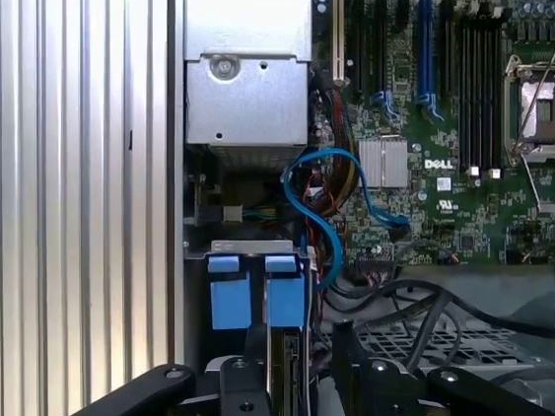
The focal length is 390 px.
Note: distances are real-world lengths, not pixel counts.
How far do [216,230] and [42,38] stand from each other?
0.863 ft

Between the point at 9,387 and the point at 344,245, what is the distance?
0.328 m

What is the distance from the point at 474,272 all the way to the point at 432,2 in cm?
25.2

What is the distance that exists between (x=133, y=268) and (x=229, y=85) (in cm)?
22.0

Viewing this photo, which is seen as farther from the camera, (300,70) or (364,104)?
(364,104)

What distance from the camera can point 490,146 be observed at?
14.17 inches

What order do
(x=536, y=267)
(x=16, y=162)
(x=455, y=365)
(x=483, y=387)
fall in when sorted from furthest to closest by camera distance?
1. (x=536, y=267)
2. (x=16, y=162)
3. (x=455, y=365)
4. (x=483, y=387)

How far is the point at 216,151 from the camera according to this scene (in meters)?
0.218

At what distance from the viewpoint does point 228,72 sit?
201 mm

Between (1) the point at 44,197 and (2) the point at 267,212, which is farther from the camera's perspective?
(1) the point at 44,197

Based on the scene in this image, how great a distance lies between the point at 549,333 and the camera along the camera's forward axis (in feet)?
0.930

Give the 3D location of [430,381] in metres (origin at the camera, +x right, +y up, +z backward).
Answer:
(0.042, -0.048, -0.107)

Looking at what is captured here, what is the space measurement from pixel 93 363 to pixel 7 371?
7.6 centimetres

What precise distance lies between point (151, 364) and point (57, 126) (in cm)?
23.3

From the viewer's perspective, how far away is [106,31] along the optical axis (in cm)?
35.9

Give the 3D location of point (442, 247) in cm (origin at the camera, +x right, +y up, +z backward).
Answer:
(14.6, -3.6, -34.9)

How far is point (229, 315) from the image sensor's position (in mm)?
208

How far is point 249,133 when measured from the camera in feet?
0.661

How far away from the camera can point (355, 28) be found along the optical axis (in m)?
0.350

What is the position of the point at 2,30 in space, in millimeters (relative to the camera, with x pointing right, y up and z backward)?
(-250, 162, -350)

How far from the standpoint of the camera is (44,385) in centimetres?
34.0

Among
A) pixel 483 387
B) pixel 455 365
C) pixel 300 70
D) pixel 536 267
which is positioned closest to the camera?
pixel 483 387
